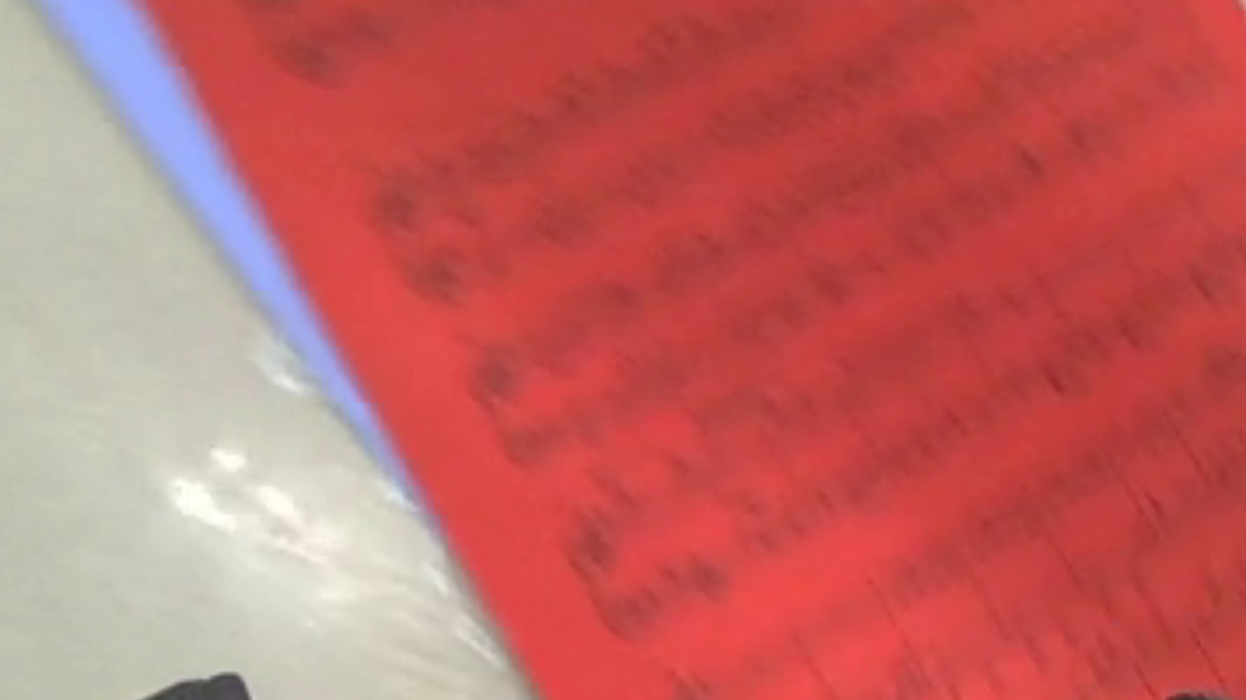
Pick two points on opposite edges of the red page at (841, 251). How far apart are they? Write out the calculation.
Actual size ≈ 20.7 cm
Edges: (428, 496), (1242, 15)
Apparent size = √((1242 - 428)² + (496 - 15)²) = 945 px
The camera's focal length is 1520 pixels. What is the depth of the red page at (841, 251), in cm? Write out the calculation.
Depth = focal length · actual size / apparent size = 1520 · 20.7 / 945 = 33.3 cm
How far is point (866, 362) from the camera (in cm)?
31.0
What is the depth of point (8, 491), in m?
0.274
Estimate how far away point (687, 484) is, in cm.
29.9
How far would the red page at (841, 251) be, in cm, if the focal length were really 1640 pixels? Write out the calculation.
Depth = focal length · actual size / apparent size = 1640 · 20.7 / 945 = 35.9 cm
